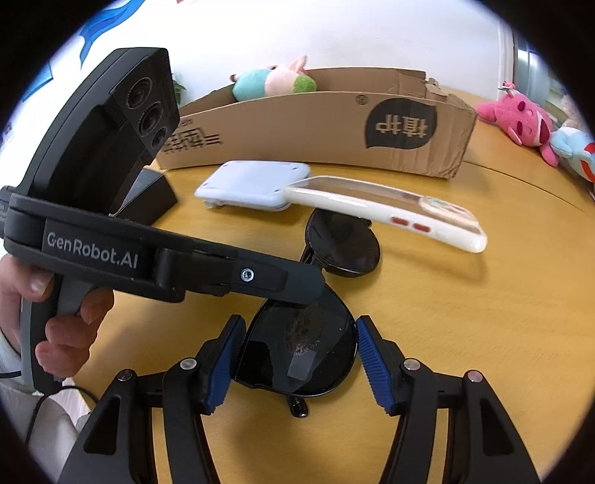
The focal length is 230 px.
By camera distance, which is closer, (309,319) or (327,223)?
(309,319)

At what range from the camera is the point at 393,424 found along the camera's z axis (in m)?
0.086

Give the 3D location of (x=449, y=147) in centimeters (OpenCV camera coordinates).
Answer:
(14.0, -10.2, 16.0)

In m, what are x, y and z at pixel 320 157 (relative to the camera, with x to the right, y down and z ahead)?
(0.022, -0.105, 0.225)

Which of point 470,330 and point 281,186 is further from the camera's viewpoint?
point 281,186

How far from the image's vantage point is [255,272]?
8.9cm

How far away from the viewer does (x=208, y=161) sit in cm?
27.7

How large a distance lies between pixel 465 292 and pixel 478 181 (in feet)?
0.524

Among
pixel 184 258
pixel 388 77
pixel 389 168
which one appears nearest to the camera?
pixel 184 258

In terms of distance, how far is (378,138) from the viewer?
0.183 meters

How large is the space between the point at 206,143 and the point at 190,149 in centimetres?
3.6

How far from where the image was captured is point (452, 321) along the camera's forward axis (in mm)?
113

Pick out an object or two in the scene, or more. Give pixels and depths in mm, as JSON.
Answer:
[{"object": "wooden table", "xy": [465, 316], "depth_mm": 112}, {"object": "plush toy", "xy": [275, 79], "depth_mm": 360}, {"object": "case", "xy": [390, 209], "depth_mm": 120}, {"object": "long cardboard box", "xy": [316, 123], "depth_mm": 191}]

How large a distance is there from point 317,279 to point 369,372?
0.049 meters

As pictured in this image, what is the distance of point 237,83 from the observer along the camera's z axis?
38.7 centimetres

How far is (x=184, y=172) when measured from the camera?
0.301 metres

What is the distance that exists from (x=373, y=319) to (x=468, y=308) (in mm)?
66

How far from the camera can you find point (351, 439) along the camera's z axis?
8.6 centimetres
